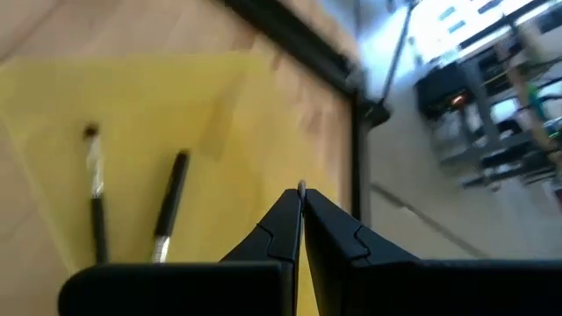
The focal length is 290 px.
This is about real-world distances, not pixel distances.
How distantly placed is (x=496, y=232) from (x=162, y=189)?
4.074 metres

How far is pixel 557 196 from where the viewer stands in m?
3.634

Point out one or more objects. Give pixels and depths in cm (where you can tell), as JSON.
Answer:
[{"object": "thin brush", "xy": [300, 188]}, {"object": "yellow bin", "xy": [132, 123], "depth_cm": 22.6}]

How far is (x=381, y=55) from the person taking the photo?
2.976 metres

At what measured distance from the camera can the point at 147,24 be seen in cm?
27.0

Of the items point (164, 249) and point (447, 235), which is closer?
point (164, 249)

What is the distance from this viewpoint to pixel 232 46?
335 mm

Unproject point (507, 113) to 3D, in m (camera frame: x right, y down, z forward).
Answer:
(2.221, -0.418, 2.739)

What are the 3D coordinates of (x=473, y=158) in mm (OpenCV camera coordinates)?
(1911, 16, 2778)

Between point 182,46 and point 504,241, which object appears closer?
point 182,46

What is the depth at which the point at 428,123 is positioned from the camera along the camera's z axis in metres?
3.142

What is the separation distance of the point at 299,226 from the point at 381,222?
6.651 feet

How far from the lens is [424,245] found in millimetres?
2180

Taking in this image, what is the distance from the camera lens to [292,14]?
412 millimetres

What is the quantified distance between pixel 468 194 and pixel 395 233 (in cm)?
172.7

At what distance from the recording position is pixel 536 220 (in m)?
4.136

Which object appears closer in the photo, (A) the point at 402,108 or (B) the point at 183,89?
(B) the point at 183,89

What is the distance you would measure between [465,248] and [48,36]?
3187 mm
